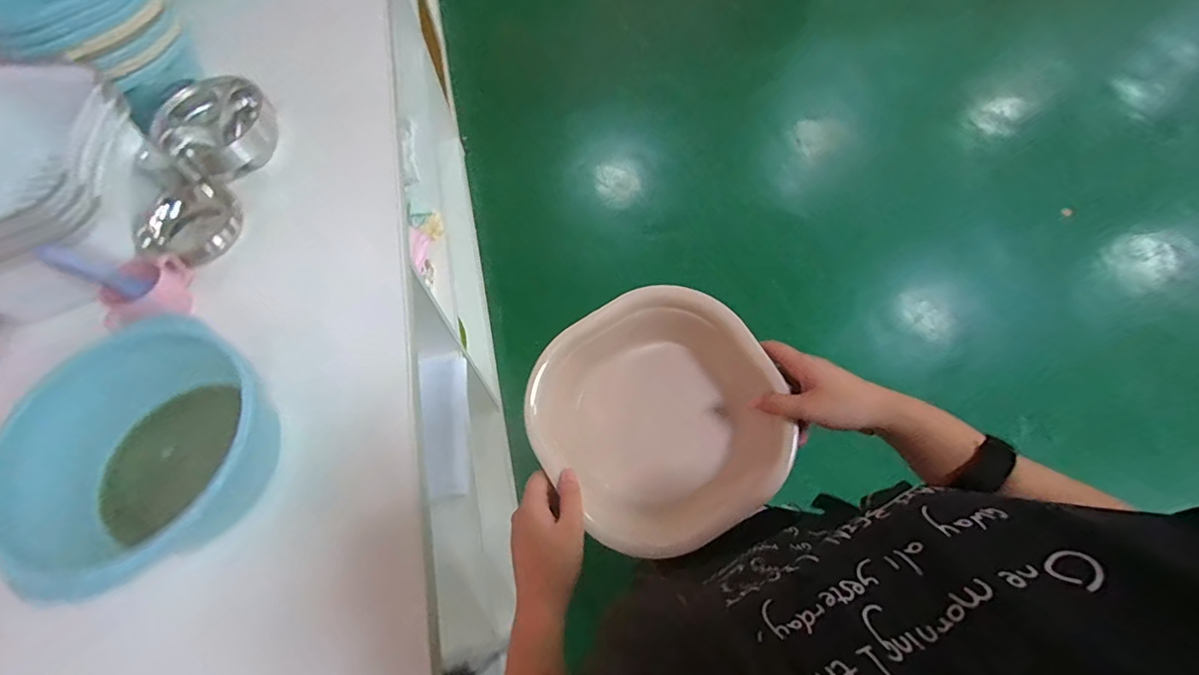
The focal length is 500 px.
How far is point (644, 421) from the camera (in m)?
0.468
